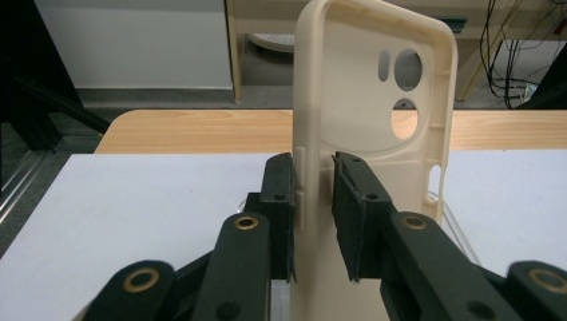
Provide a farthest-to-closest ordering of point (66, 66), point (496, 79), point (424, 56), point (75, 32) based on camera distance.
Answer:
point (496, 79), point (66, 66), point (75, 32), point (424, 56)

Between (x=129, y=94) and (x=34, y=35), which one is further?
(x=129, y=94)

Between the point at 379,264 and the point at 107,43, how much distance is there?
143.1 cm

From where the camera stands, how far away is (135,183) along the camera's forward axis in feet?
0.764

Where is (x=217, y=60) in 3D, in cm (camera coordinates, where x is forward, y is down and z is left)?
(126.6, -43.5, 29.4)

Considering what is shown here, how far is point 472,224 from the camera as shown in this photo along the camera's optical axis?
222mm

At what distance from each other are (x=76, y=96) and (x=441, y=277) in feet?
4.334

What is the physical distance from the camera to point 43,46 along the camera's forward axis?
929 millimetres

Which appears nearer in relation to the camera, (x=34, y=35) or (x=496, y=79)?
(x=34, y=35)

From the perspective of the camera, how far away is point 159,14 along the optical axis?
3.653 ft

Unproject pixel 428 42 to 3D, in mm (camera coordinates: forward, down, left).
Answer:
(120, -49, -60)

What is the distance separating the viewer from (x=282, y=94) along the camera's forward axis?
1.483m

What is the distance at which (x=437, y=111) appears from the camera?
0.422 feet

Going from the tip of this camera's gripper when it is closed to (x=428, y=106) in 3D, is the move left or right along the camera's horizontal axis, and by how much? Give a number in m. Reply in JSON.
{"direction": "right", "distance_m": 0.055}

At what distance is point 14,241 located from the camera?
192 millimetres

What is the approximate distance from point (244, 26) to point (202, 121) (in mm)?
1014

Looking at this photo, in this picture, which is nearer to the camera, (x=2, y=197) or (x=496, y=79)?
(x=2, y=197)

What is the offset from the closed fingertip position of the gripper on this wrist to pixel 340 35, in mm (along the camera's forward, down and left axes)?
(-12, -51, -10)

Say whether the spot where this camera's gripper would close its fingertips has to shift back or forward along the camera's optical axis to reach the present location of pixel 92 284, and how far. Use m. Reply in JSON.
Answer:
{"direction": "forward", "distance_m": 0.062}

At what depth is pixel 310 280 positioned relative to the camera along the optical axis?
0.094m

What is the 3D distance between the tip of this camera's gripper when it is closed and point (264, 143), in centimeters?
20.0

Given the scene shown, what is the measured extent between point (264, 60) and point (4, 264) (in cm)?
167.5

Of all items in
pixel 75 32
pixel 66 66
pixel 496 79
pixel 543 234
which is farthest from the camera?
pixel 496 79

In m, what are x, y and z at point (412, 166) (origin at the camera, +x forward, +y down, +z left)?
(0.131, 0.003, -0.058)

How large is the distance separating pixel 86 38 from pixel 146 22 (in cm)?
26.4

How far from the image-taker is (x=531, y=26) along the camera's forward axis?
126.0 cm

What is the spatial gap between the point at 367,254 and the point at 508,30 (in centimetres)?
164.8
